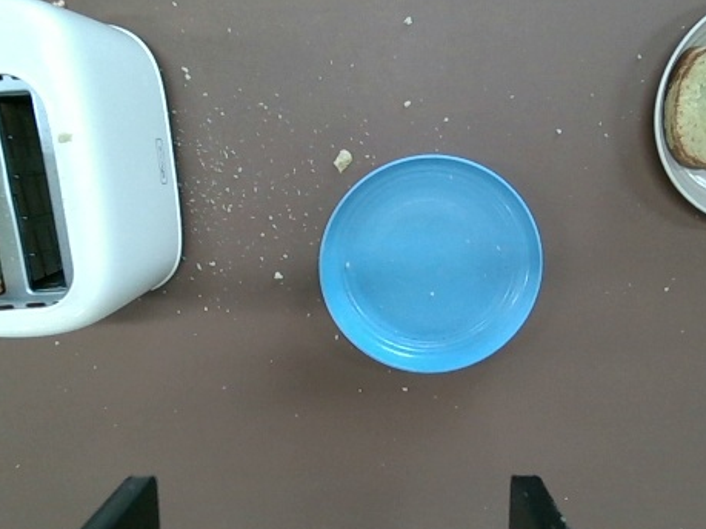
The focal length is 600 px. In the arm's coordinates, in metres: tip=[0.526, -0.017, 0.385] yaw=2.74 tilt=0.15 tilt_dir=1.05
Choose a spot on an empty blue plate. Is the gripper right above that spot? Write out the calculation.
Empty blue plate: pixel (431, 262)
Spot straight below the gripper: (370, 233)
Gap right in the picture ≈ 0.055 m
Gap up in the picture ≈ -0.028 m
Picture right, in the arm's axes = (cos(yaw), sin(yaw)) = (cos(2.74), sin(2.74)) = (-0.920, 0.391)
Picture up, in the arm's axes = (-sin(yaw), cos(yaw)) = (-0.391, -0.920)
Move = gap right × picture right + gap up × picture up = 0.055 × (-0.920, 0.391) + (-0.028) × (-0.391, -0.920) = (-0.040, 0.047) m
Goal = tip + move = (0.526, -0.017) + (-0.040, 0.047) = (0.486, 0.030) m
Distance to move = √((-0.040)² + 0.047²) = 0.062 m
Lined up (within 0.02 m)? 0.062 ≥ 0.02, so no
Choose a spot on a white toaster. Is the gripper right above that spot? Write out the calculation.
White toaster: pixel (108, 149)
Spot straight below the gripper: (370, 233)
Gap right in the picture ≈ -0.170 m
Gap up in the picture ≈ 0.084 m
Picture right, in the arm's axes = (cos(yaw), sin(yaw)) = (cos(2.74), sin(2.74)) = (-0.920, 0.391)
Picture up, in the arm's axes = (-sin(yaw), cos(yaw)) = (-0.391, -0.920)
Move = gap right × picture right + gap up × picture up = -0.170 × (-0.920, 0.391) + 0.084 × (-0.391, -0.920) = (0.124, -0.144) m
Goal = tip + move = (0.526, -0.017) + (0.124, -0.144) = (0.650, -0.161) m
Distance to move = √(0.124² + (-0.144)²) = 0.190 m
Lined up (within 0.02 m)? 0.190 ≥ 0.02, so no
